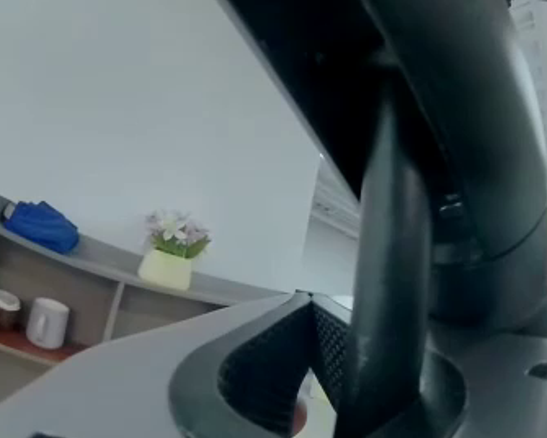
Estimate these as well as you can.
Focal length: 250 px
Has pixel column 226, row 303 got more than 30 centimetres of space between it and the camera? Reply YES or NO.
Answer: YES.
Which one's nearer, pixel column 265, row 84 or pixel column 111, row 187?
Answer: Pixel column 111, row 187.
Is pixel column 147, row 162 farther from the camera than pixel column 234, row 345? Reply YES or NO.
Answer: YES.
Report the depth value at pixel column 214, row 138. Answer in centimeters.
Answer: 81.5 centimetres.
